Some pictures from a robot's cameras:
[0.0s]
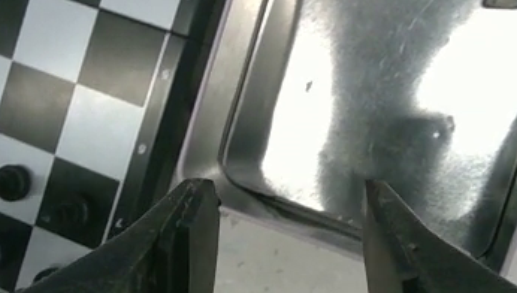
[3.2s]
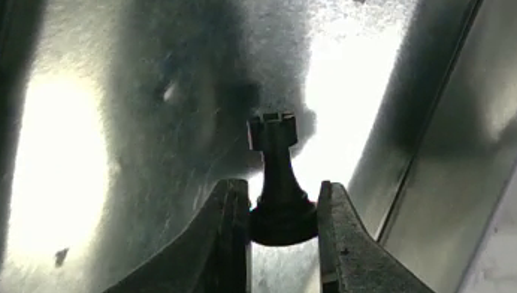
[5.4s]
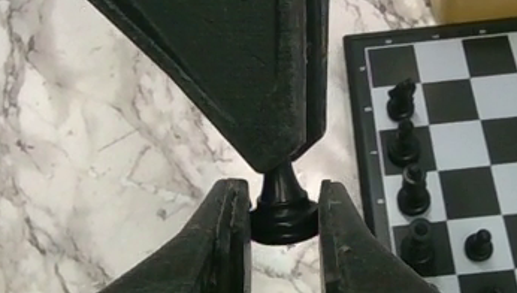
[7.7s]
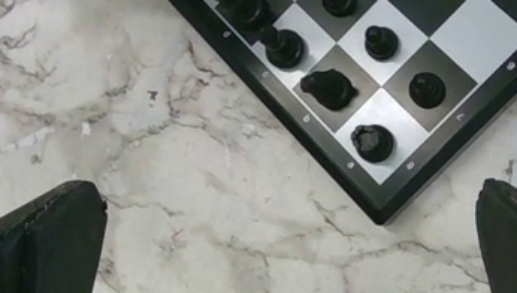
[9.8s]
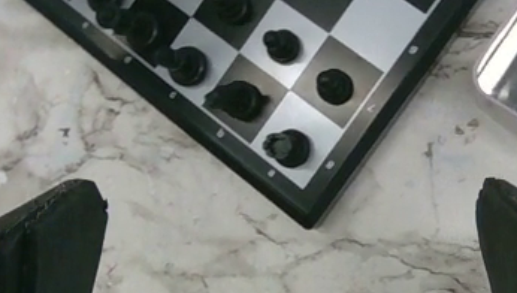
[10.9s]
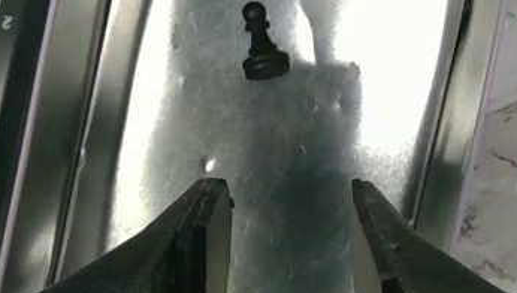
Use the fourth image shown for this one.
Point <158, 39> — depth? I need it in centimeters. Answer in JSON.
{"estimate_cm": 37.0}

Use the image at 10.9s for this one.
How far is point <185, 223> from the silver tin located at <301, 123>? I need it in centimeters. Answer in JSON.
{"estimate_cm": 10.4}

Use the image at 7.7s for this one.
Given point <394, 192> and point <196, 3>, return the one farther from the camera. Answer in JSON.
{"estimate": "point <196, 3>"}

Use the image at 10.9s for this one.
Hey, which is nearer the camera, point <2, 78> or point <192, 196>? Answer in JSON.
{"estimate": "point <192, 196>"}

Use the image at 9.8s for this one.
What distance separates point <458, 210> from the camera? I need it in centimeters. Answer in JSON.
{"estimate_cm": 28.9}

